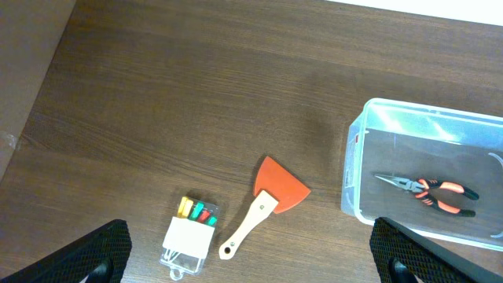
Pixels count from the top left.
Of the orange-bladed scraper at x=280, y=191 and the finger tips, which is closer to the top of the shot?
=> the orange-bladed scraper at x=280, y=191
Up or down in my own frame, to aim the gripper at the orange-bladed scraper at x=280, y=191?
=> down
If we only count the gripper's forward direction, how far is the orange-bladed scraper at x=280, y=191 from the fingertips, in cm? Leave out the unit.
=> 28.7
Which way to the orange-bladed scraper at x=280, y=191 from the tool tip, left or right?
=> right
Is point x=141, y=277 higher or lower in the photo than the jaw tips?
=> lower
